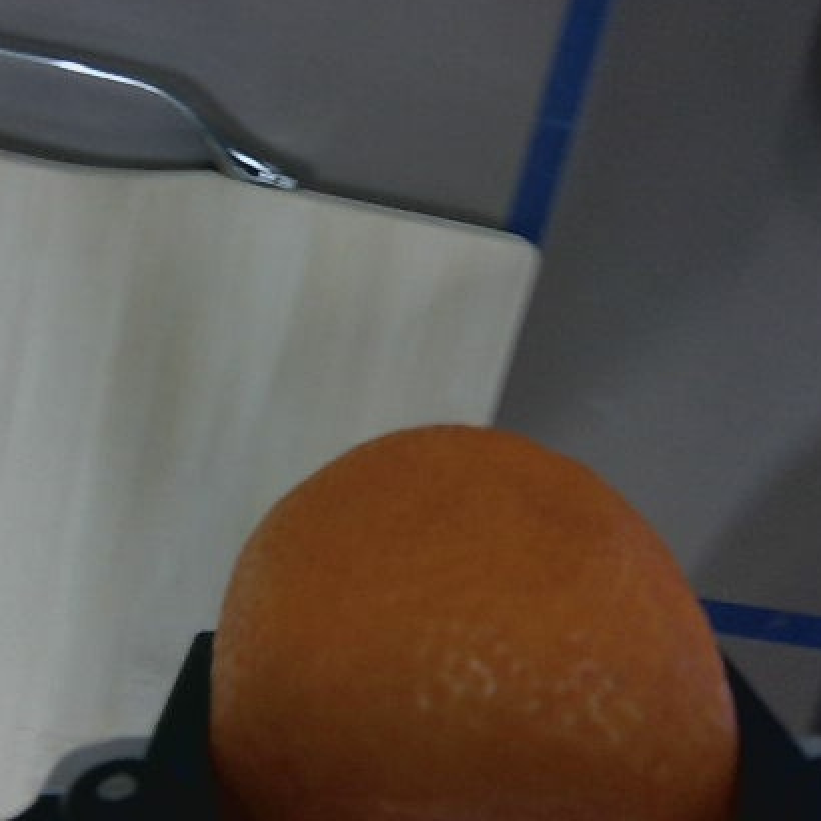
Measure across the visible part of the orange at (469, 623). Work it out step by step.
Actual size ≈ 6.6 cm
Opposite edges: (221, 623), (705, 623)
Size in the image = 705 - 221 = 484 px
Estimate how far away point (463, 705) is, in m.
0.11
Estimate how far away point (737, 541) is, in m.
0.25
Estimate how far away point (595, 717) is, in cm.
10.9
